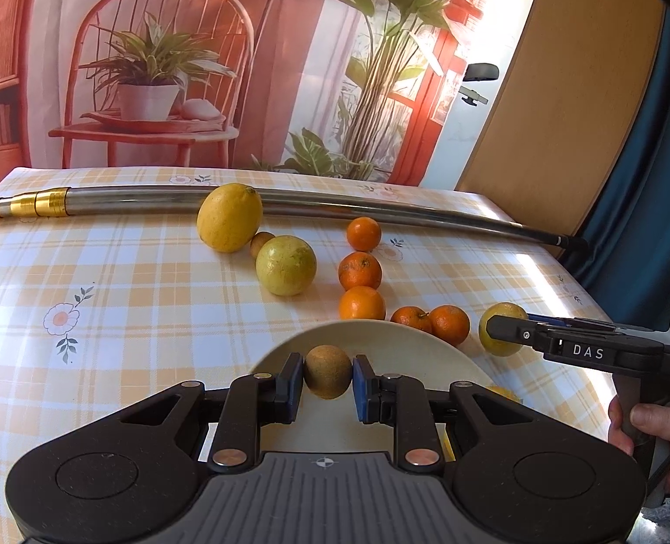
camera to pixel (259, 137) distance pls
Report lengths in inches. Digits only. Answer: 27
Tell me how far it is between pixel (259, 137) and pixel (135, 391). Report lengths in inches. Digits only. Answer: 26
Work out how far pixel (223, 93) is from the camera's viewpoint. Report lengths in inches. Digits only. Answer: 24
